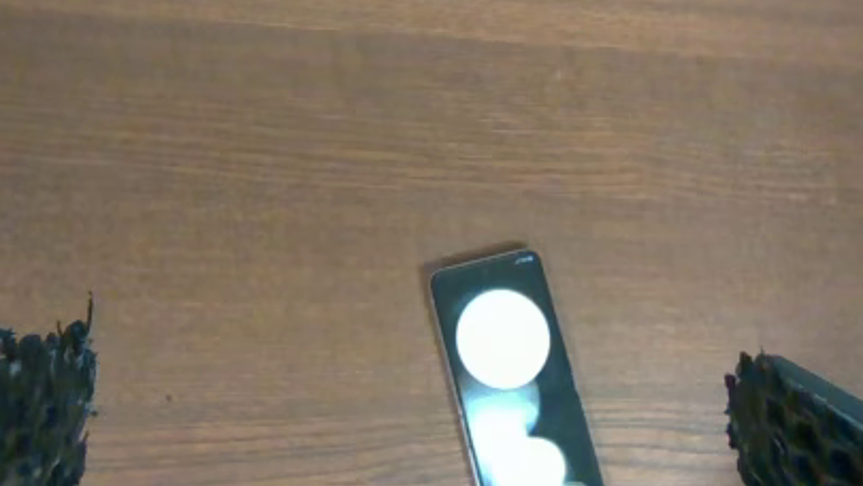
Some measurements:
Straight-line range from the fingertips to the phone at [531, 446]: 33.8 centimetres.
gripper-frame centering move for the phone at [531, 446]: Right by 6.1 centimetres, down by 25.9 centimetres.
